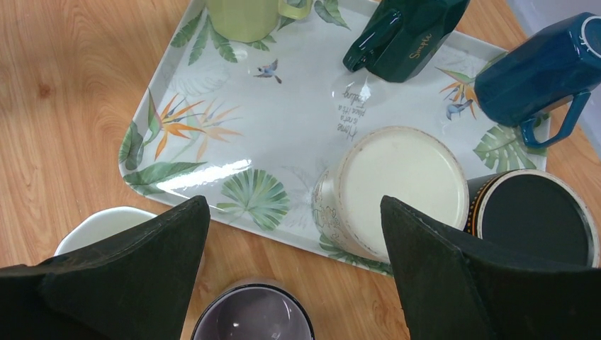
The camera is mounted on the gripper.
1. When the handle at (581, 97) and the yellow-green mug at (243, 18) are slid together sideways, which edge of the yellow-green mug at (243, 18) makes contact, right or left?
right
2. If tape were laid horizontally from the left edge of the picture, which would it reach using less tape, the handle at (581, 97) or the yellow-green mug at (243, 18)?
the yellow-green mug
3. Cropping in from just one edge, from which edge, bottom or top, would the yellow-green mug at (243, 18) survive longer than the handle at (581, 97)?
bottom
